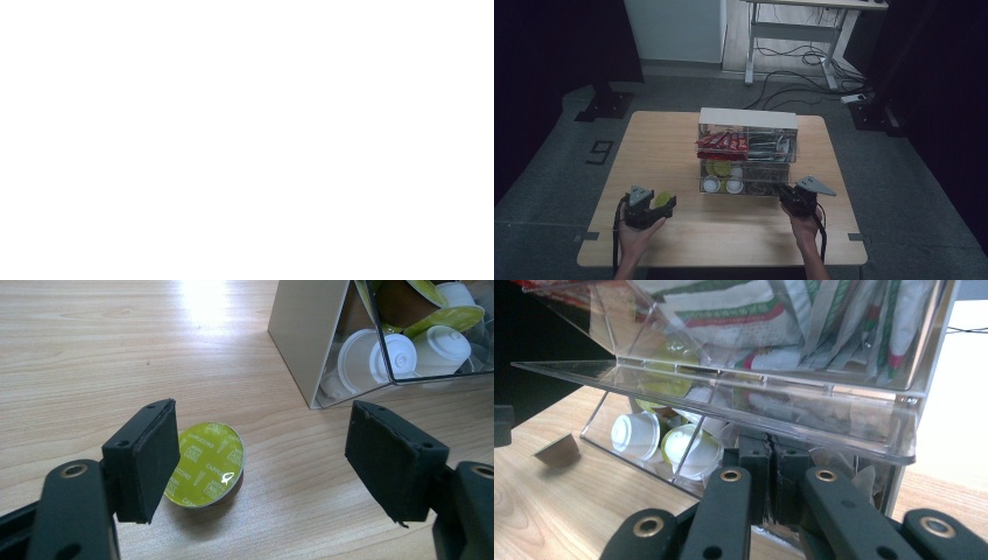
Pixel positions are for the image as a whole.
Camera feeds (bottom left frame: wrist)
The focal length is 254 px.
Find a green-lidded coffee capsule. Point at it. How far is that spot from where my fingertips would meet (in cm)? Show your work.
Where the fingertips would meet: at (257, 409), depth ≈ 10.8 cm
Green-lidded coffee capsule: at (207, 465), depth ≈ 14.5 cm
Ahead = object depth - fingertip depth = 14.5 - 10.8 = 3.7 cm
Right of the fingertips ≈ -2.7 cm
Down from the fingertips ≈ 3.0 cm
Total distance = √(ahead² + right² + down²) = √(3.7² + (-2.7)² + 3.0²) = 5.5 cm
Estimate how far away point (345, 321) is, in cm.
18.1
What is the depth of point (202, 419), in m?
0.21
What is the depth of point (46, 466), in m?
0.17
